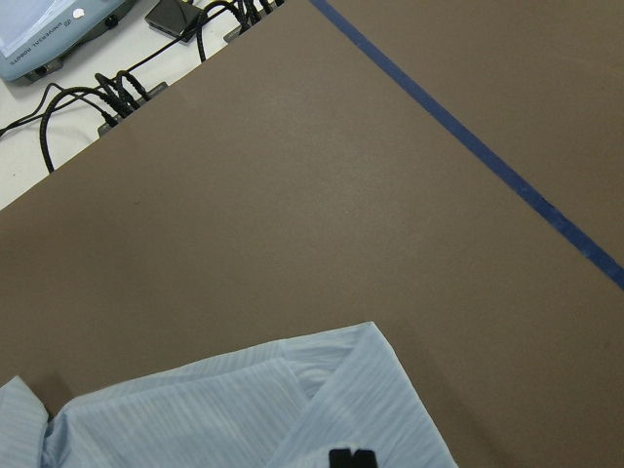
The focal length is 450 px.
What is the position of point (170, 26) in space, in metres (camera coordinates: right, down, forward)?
(-0.172, -0.248, 0.542)

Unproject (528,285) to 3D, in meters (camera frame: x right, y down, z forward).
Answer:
(0.127, 0.031, 0.266)

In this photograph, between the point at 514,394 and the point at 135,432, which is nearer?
the point at 514,394

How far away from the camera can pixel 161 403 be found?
28.5 cm

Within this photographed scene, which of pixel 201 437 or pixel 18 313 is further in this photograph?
pixel 18 313

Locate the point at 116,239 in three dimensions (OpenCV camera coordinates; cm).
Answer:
(-14.9, 0.5, 34.1)

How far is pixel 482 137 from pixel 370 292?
0.13 m

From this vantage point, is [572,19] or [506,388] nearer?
[506,388]

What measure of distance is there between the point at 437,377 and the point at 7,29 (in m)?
0.64

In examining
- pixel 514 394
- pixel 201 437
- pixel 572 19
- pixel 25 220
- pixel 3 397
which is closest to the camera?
pixel 514 394

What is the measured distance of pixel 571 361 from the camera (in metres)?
0.25

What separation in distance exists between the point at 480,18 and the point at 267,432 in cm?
33.1

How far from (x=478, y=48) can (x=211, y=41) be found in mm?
314

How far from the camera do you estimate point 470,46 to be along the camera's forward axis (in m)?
0.34

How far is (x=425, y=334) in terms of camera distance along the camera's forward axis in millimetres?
268

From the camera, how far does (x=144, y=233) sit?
337 mm

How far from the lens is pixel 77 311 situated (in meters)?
0.32

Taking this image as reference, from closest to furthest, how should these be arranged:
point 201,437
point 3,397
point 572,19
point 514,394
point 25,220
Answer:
point 514,394 < point 201,437 < point 3,397 < point 572,19 < point 25,220

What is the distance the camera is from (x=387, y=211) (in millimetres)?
302

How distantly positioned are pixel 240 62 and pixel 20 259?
236 millimetres

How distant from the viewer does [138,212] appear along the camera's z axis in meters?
0.35

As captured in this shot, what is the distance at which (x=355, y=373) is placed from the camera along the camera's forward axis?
26.3 cm

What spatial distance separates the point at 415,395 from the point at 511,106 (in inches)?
8.02
